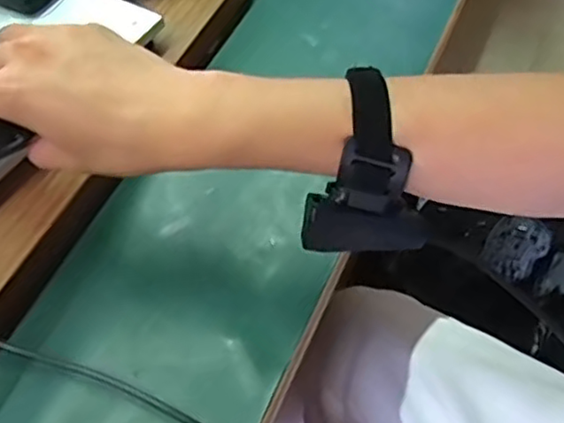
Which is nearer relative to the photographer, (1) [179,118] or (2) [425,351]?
(1) [179,118]

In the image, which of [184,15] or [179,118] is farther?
[184,15]

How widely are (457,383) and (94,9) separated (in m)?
0.41

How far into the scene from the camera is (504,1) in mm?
1658

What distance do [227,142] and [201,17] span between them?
9.94 inches

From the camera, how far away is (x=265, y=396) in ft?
1.33

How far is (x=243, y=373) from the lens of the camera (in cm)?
41.7

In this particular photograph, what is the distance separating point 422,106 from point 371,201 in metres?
0.06

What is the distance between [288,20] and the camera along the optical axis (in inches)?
22.25

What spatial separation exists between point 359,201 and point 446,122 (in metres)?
0.07

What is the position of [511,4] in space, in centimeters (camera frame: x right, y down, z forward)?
(61.9, -55.7, 166.0)

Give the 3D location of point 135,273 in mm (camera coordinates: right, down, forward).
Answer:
(-97, 40, 467)

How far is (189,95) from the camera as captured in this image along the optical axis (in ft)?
1.12

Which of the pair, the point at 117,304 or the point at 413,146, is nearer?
the point at 413,146

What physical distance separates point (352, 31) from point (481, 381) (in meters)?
0.31

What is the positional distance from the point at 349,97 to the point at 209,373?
193 mm

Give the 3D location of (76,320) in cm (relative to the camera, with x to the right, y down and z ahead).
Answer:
(-12.8, 6.7, 44.5)

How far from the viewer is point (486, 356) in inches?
20.97

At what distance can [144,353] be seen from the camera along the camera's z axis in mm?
431

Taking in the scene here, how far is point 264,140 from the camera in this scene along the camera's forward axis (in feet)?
1.11

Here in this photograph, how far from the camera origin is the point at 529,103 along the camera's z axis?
315 mm

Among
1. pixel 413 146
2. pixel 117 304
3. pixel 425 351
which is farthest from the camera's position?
pixel 425 351

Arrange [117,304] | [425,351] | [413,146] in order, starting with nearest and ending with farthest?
[413,146]
[117,304]
[425,351]
